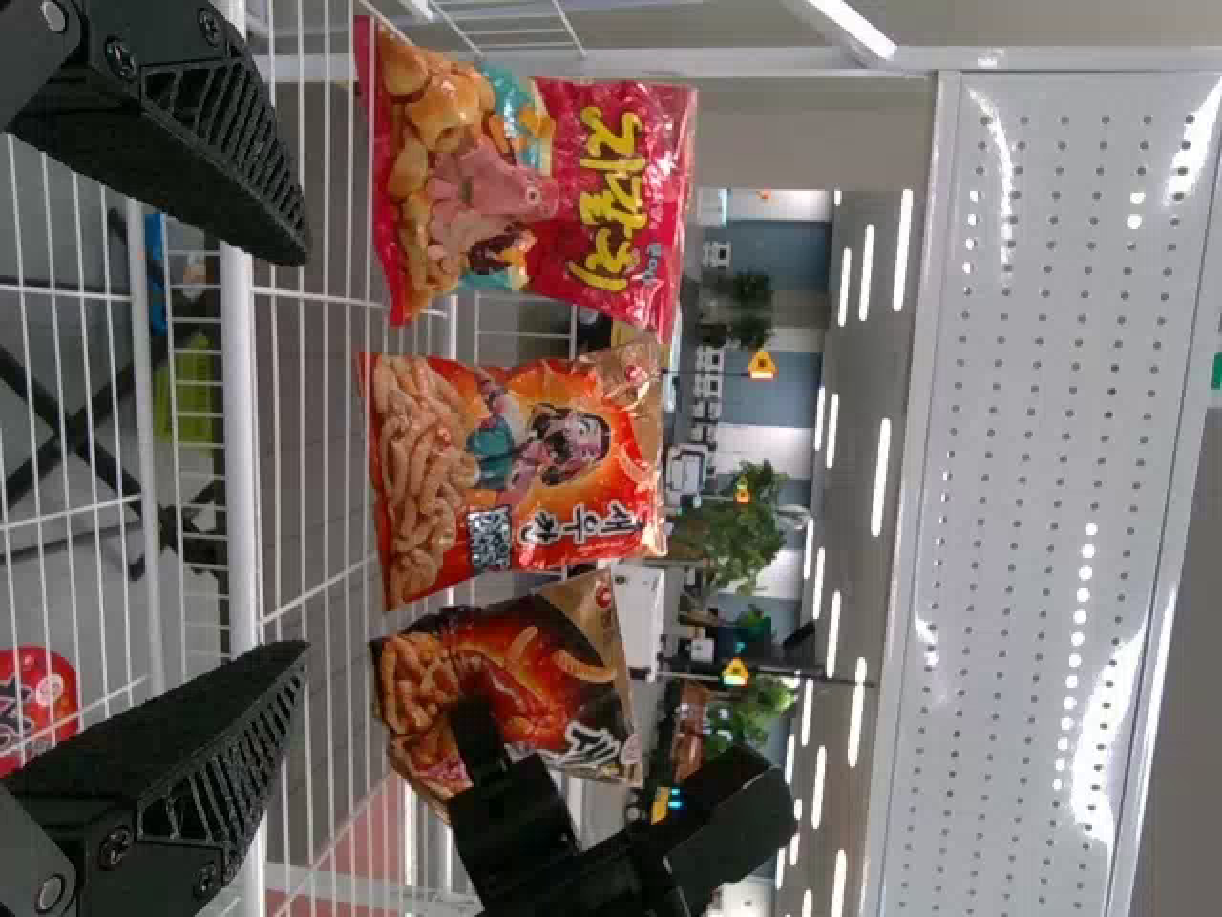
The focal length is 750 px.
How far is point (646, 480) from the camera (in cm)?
54.4
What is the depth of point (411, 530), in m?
0.478
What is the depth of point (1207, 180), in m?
0.481
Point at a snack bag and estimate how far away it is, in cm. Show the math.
Position in the image: (524, 467)
Edge pixels: (374, 482), (659, 465)
Size in the image = sqrt((659 - 374)**2 + (482 - 465)**2) = 286 px
True size ~ 20.0 cm
Depth = focal length * true size / size in the image = 750 * 20.0 / 286 = 52.4 cm
